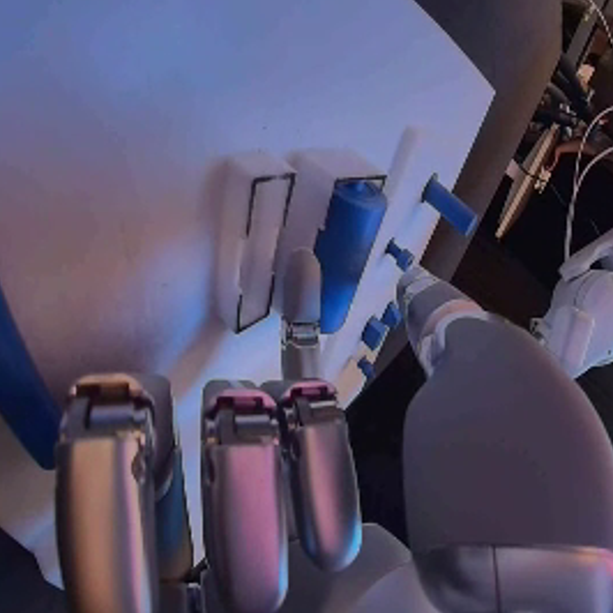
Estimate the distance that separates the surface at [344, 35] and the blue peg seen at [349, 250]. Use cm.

6.6

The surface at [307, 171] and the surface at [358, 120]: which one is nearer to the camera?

surface at [307, 171]

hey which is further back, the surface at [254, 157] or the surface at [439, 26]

surface at [439, 26]

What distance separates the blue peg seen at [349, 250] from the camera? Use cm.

12.3

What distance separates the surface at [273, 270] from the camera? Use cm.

12.2

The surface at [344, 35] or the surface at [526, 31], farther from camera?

surface at [526, 31]

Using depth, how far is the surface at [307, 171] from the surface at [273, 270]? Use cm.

3.3

